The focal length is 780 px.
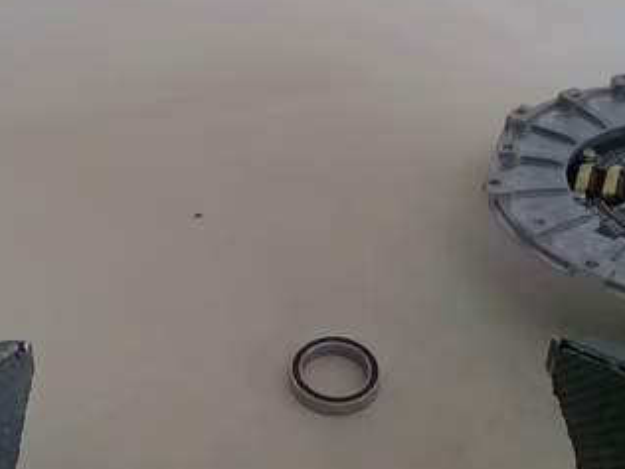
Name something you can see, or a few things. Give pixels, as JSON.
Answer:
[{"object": "small dark metal ring", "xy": [333, 376]}]

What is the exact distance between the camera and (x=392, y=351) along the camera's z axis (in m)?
0.186

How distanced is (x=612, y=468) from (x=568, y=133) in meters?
0.147

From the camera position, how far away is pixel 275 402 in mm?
174

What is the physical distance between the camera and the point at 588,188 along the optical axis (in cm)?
21.0

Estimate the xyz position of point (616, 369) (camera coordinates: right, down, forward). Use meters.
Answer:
(0.034, 0.015, 0.092)

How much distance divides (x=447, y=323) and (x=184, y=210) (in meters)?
0.079

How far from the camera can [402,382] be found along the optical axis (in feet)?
0.588

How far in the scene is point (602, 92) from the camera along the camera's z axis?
0.236m

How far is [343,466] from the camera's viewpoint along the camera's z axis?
0.162 meters

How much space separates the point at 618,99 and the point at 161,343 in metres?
0.145

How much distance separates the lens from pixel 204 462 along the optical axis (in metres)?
0.160

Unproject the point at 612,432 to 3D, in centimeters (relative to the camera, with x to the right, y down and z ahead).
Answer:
(3.3, 2.2, 9.1)

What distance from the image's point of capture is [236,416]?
170mm
